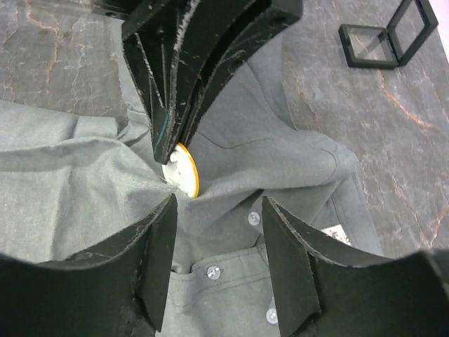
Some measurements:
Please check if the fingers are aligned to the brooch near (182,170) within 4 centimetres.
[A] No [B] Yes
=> B
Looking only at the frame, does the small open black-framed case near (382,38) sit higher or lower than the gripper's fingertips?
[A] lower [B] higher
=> B
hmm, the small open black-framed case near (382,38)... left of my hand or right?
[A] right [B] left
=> A
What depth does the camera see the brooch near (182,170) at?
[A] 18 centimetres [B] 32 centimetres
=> A
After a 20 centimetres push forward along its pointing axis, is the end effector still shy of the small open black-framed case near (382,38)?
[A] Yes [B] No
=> A
